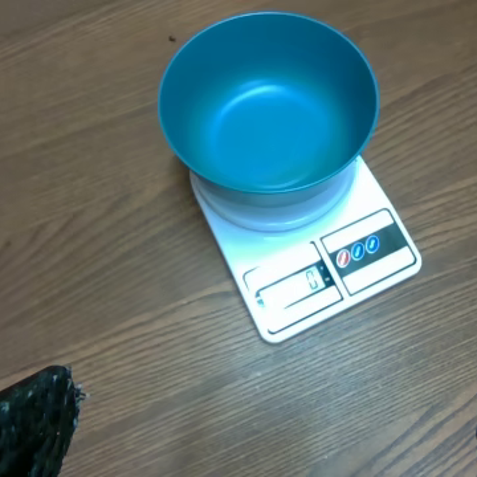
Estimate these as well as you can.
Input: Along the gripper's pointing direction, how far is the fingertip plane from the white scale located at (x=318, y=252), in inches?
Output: approximately 10in
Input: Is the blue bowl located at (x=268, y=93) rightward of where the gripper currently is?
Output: nope
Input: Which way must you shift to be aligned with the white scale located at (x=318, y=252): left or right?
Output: right
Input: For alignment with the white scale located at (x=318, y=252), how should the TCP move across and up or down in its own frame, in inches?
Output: 1in to the right, 4in down
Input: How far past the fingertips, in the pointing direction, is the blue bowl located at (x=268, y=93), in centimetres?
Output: approximately 35cm
